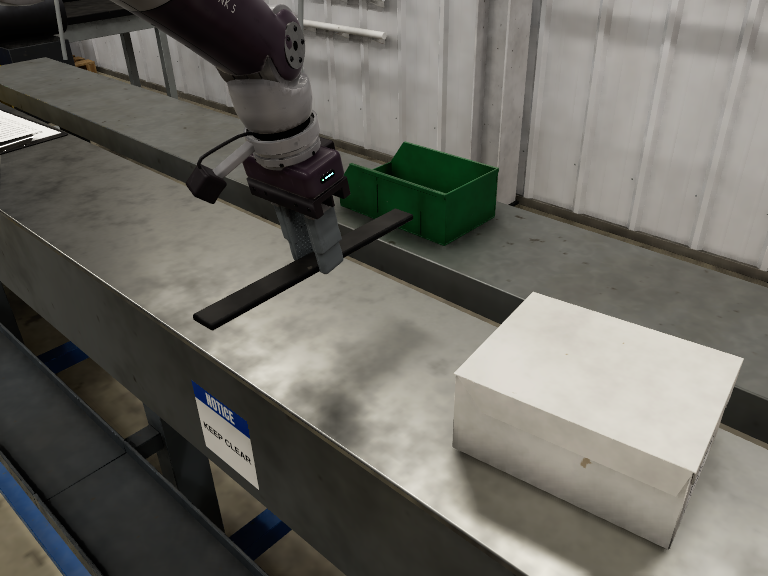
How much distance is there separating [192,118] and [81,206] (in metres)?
0.636

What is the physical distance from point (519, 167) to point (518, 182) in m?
0.087

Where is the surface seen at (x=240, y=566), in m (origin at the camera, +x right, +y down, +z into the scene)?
(-0.220, 0.427, 1.022)

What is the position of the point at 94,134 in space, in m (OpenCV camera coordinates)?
(-0.736, -0.390, 1.696)

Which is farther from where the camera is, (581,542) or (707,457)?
(707,457)

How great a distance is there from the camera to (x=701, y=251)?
309.9cm

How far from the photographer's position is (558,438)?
21.17 inches

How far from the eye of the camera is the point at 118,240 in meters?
1.003

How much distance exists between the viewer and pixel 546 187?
3.559 m

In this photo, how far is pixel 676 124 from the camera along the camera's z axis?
2.959 m

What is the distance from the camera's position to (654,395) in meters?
0.546

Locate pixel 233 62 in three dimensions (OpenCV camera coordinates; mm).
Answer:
(-116, -174, 516)

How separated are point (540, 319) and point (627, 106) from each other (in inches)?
108.90

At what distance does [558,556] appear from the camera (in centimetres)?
52.2

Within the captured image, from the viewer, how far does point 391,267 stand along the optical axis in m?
1.101

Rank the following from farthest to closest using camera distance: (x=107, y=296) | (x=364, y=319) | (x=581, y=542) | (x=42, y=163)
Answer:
1. (x=42, y=163)
2. (x=107, y=296)
3. (x=364, y=319)
4. (x=581, y=542)

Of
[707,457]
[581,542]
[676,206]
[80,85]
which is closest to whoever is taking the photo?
[581,542]

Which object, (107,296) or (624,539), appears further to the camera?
(107,296)

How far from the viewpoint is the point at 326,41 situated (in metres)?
4.227

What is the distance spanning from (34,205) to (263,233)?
422 millimetres

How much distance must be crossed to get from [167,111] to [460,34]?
7.340 feet

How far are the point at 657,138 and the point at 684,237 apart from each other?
486 millimetres

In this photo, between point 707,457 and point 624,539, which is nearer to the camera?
point 624,539
